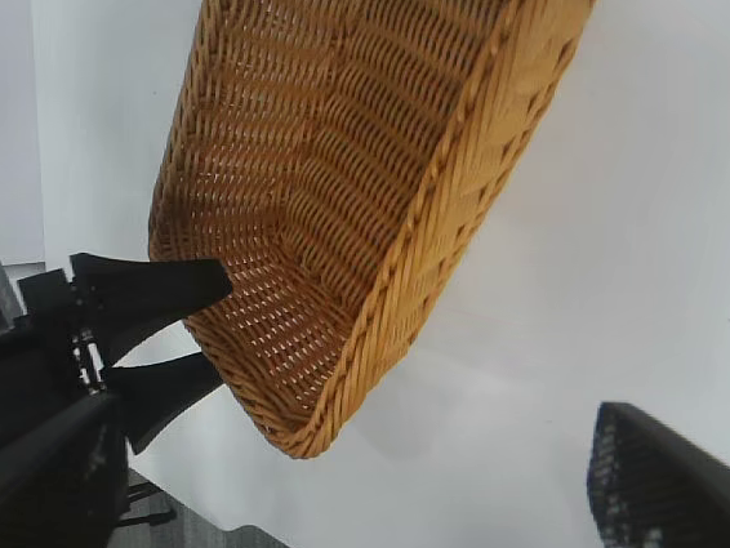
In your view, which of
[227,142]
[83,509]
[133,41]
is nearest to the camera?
[83,509]

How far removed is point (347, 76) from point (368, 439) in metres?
0.213

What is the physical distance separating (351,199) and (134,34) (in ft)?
0.999

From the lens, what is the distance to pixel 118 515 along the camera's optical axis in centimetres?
11.8

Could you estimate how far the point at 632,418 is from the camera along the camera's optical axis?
110 mm

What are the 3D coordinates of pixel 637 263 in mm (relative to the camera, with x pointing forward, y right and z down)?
(272, 111, -4)

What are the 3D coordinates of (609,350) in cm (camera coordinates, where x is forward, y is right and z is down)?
(28.4, 10.4, 3.2)

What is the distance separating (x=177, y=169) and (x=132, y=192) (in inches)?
10.52

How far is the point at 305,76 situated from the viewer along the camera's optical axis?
14.13 inches

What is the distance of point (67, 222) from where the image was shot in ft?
2.307

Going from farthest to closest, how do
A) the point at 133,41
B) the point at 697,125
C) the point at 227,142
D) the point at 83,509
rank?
1. the point at 133,41
2. the point at 227,142
3. the point at 697,125
4. the point at 83,509

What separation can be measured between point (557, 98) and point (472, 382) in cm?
14.4

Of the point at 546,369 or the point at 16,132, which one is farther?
the point at 16,132

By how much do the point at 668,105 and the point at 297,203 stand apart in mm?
211

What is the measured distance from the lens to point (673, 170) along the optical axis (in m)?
0.259

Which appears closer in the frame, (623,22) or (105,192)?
(623,22)

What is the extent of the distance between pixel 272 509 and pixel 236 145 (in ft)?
0.904

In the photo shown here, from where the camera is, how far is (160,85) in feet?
1.751

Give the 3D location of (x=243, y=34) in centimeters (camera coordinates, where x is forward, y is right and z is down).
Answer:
(32.7, -6.0, -11.8)

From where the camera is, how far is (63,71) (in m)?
0.664

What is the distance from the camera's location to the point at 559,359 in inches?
11.90

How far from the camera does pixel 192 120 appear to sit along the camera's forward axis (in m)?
0.342
